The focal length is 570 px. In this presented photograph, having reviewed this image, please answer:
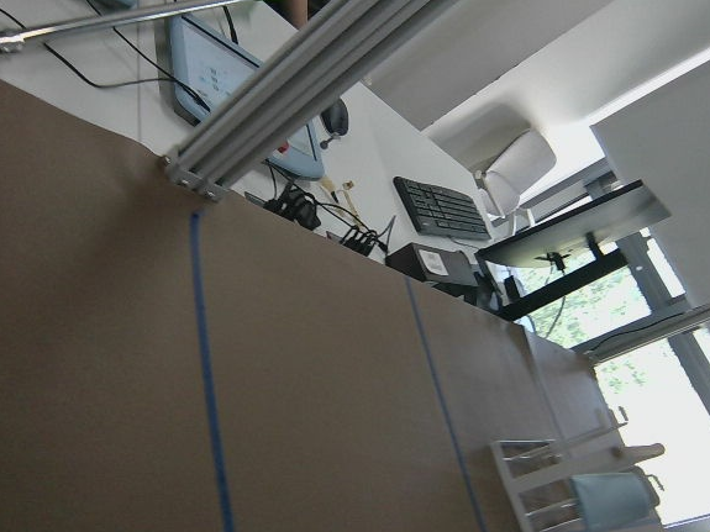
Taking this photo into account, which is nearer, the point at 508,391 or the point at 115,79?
the point at 115,79

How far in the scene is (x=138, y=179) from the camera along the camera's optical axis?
21.87 inches

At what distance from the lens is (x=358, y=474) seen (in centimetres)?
60.1

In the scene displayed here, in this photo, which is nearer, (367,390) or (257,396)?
(257,396)

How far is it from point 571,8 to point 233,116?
6.780ft

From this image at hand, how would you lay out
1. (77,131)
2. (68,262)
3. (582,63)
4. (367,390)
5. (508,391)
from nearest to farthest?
(68,262)
(77,131)
(367,390)
(508,391)
(582,63)

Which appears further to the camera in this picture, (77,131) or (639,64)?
(639,64)

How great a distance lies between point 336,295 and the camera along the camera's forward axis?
2.387ft

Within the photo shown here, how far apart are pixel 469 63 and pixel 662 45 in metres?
0.767

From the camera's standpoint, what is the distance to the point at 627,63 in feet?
7.813

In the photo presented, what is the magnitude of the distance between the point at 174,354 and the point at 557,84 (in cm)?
231.1

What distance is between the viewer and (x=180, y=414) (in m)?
0.469

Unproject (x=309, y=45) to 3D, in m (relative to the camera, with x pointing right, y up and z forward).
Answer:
(-0.038, 0.184, 0.483)

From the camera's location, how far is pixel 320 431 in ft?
1.926

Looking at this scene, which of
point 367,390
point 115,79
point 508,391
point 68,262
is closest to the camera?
point 68,262

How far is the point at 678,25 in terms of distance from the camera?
225.4 cm

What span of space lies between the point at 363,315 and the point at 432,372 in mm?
151

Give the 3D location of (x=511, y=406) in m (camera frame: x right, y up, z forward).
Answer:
(0.267, -0.240, 0.975)

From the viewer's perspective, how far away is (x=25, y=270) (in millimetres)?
424

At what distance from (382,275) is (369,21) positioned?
433 millimetres

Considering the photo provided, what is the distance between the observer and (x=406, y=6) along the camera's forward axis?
1.530 ft

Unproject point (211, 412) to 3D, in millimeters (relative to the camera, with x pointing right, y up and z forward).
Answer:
(-124, -127, 494)

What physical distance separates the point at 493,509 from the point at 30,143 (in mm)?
692
